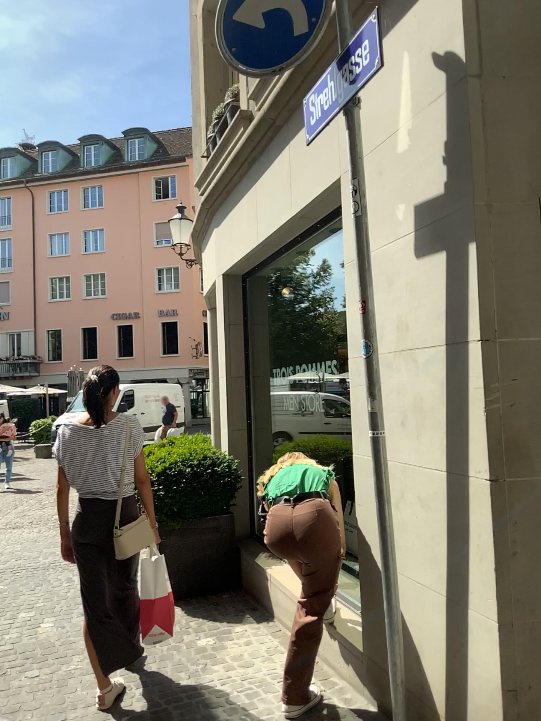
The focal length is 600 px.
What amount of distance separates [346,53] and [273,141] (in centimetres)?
169

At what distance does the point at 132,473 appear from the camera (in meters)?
3.15

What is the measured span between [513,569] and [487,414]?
1.66 feet

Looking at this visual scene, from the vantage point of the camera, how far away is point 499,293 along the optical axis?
2002 mm

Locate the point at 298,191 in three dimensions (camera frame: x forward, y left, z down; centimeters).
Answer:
(348, -16, -97)

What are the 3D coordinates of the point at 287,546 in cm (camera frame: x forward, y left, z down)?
(267, -7, 84)

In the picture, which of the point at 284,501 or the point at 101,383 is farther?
the point at 101,383

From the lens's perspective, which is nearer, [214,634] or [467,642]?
[467,642]

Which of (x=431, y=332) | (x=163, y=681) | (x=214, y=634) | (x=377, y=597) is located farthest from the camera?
(x=214, y=634)

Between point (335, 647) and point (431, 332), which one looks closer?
point (431, 332)

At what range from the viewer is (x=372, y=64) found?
2.13 meters

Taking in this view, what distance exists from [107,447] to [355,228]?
1688mm

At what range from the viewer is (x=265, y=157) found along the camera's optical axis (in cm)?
396

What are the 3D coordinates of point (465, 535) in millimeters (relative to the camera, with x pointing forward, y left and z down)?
(2078, -671, 614)

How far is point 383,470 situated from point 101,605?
1.60 m

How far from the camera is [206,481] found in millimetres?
4645

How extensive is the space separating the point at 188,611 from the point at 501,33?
3.89 m

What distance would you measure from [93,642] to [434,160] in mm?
2723

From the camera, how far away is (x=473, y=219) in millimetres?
2035

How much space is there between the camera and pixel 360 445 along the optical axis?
2641mm

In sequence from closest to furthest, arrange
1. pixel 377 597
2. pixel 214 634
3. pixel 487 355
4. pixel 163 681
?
pixel 487 355 < pixel 377 597 < pixel 163 681 < pixel 214 634

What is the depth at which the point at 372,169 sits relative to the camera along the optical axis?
8.11 ft

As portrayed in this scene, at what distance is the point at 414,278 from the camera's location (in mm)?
2350
